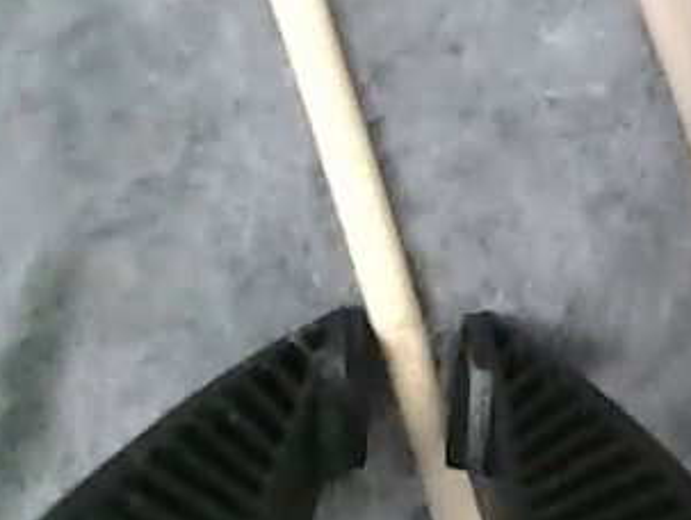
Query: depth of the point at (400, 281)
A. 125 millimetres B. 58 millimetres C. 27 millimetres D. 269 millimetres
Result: A
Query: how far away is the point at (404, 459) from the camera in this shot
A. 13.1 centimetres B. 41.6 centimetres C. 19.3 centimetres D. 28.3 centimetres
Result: A
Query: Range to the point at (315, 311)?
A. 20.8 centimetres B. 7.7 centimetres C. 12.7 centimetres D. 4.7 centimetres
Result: C
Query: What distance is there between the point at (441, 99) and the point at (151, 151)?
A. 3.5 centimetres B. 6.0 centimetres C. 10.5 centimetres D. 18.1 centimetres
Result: A
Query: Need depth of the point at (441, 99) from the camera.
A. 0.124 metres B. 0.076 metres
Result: A
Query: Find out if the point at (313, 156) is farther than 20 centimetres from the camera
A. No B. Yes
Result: A
